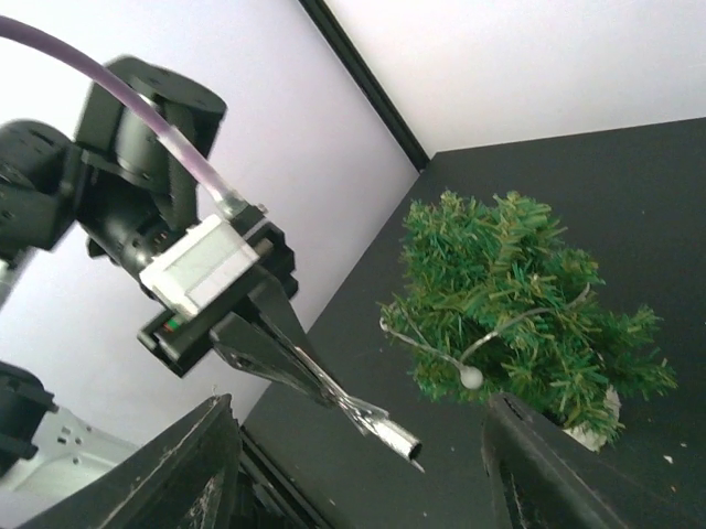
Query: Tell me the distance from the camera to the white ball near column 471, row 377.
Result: 30.6 cm
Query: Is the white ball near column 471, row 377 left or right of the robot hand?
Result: right
